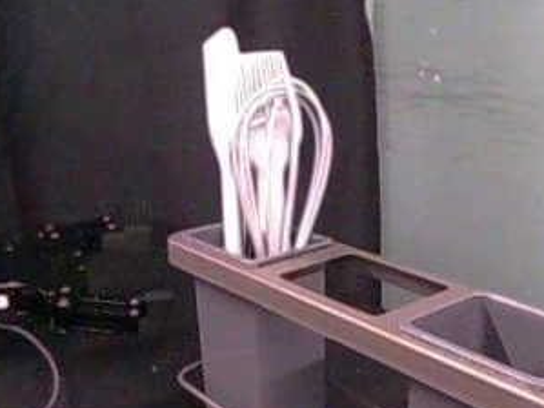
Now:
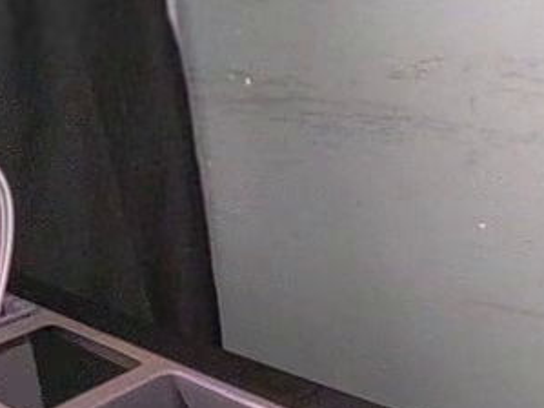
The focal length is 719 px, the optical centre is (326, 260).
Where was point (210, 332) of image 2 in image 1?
hidden
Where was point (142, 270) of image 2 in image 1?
hidden
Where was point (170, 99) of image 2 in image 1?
[359, 91]
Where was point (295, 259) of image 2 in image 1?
[466, 252]
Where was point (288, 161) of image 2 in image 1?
[469, 156]
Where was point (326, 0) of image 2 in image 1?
[527, 2]
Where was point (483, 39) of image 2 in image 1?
out of view
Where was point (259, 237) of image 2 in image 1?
[430, 228]
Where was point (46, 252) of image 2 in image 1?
hidden
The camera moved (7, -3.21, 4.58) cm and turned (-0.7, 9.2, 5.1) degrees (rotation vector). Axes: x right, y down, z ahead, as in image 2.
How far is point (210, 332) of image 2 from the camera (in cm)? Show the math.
Match in image 1: hidden, so can't triangulate
Depth ≈ 106.1 cm
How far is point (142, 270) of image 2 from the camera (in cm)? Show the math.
Match in image 1: hidden, so can't triangulate
Depth ≈ 100.5 cm
